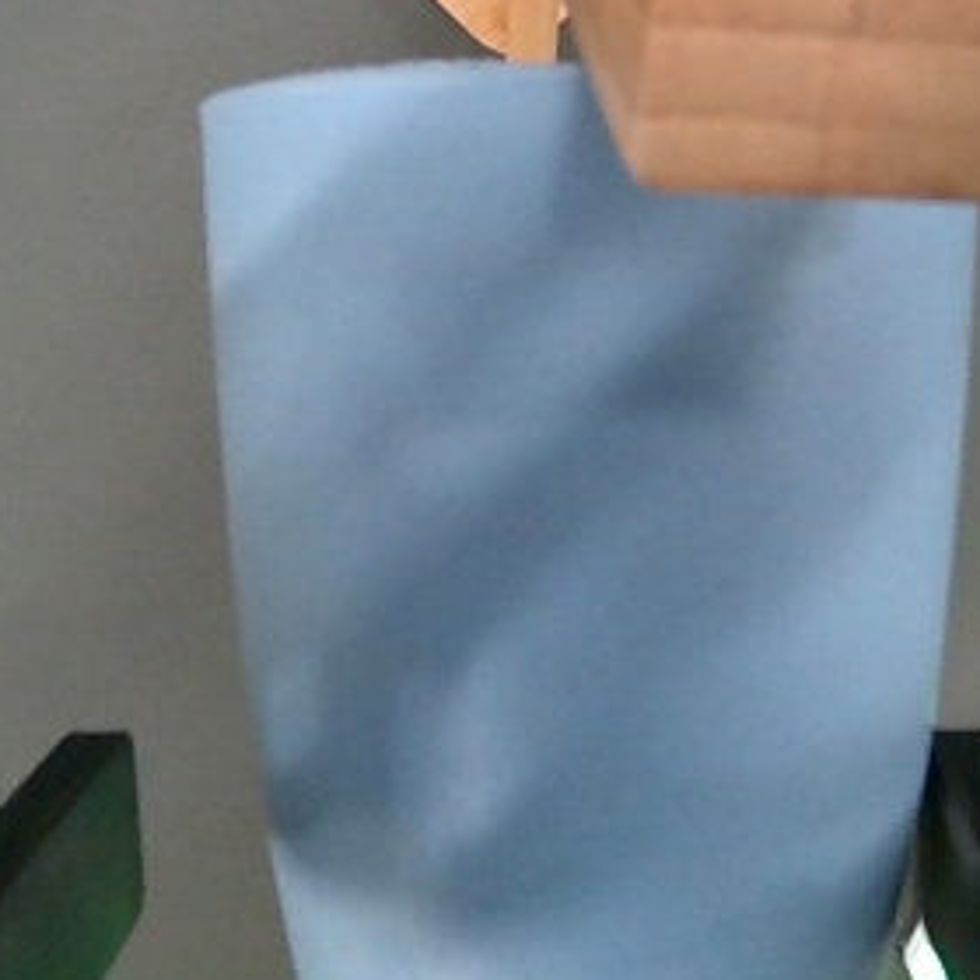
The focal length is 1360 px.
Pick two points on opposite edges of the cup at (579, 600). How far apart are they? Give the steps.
Actual size ≈ 7.0 cm
Edges: (239, 600), (946, 600)
Size in pixels = 946 - 239 = 707 px
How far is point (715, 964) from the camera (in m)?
0.130
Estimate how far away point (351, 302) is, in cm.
11.7
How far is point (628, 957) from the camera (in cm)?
12.9
